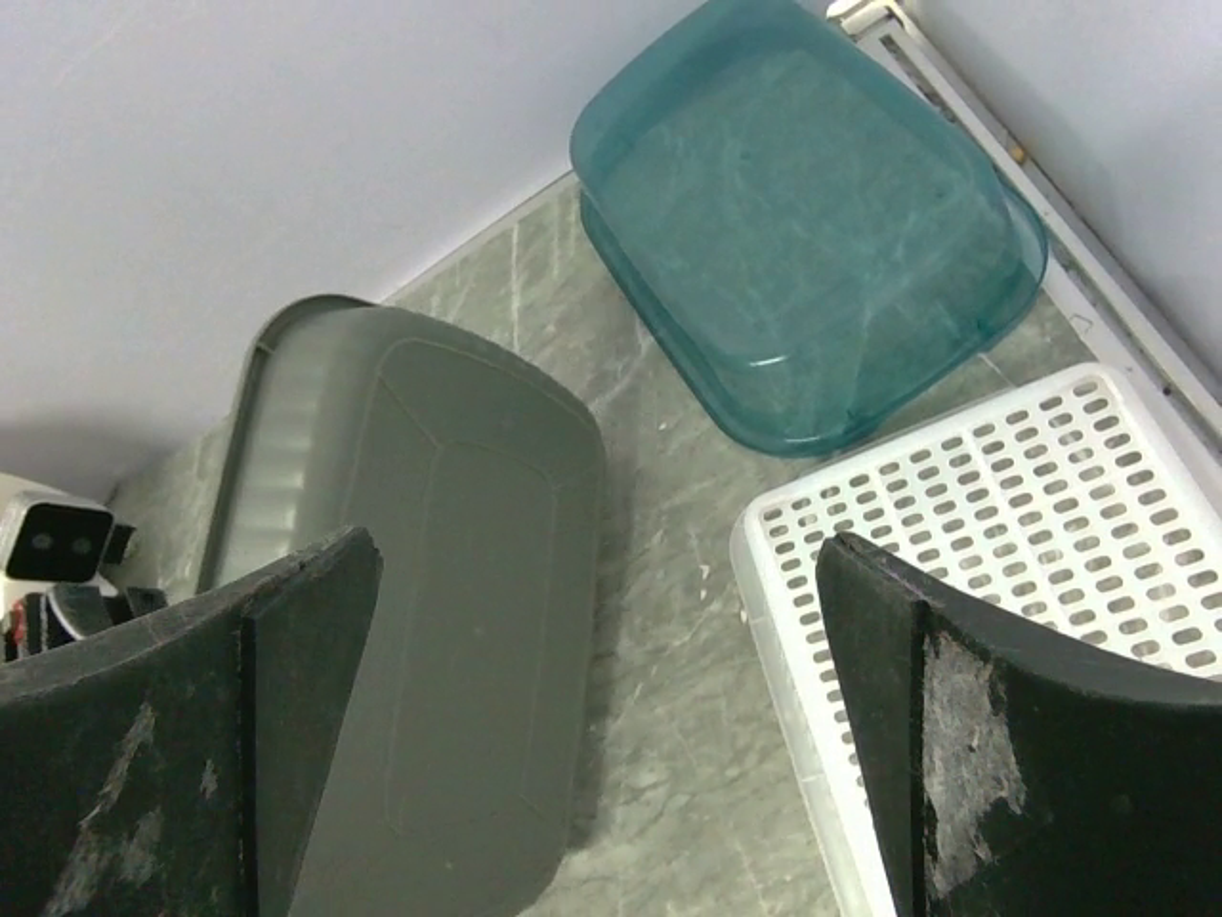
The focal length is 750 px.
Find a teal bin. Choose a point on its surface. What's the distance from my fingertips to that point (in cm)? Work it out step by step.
Where the fingertips would meet: pixel (609, 538), depth ≈ 14.9 cm
Teal bin: pixel (812, 239), depth ≈ 55.7 cm
Forward = object depth - fingertip depth = 55.7 - 14.9 = 40.8 cm
Right of the fingertips ≈ 14.2 cm
Down from the fingertips ≈ -17.5 cm
Total distance = √(forward² + right² + down²) = √(40.8² + 14.2² + (-17.5)²) = 46.6 cm
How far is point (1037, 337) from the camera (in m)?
0.463
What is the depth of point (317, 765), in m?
0.119
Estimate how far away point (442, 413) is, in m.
0.385
